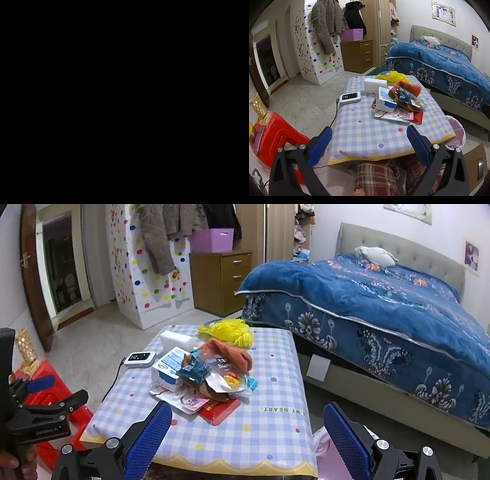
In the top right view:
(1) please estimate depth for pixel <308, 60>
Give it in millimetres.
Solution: 1160 millimetres from the camera.
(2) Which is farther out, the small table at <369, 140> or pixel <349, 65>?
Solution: Pixel <349, 65> is further away.
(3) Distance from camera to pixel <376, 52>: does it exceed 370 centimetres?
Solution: No.
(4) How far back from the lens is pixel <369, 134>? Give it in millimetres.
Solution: Around 280 millimetres.
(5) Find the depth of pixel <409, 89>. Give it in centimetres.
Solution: It's 38.4 centimetres away.
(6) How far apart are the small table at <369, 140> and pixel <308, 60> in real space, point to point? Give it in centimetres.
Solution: Close to 153.4 centimetres.
